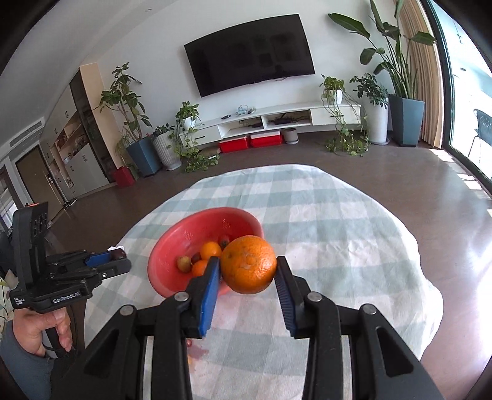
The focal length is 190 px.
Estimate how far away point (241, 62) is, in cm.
158.7
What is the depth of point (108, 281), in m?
0.340
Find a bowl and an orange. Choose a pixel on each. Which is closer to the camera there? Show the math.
Bowl: at (185, 238), depth ≈ 35.6 cm
Orange: at (248, 261), depth ≈ 10.6 cm
Depths: 10.6 < 35.6
Closer to the camera: orange
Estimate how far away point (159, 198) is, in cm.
180.0
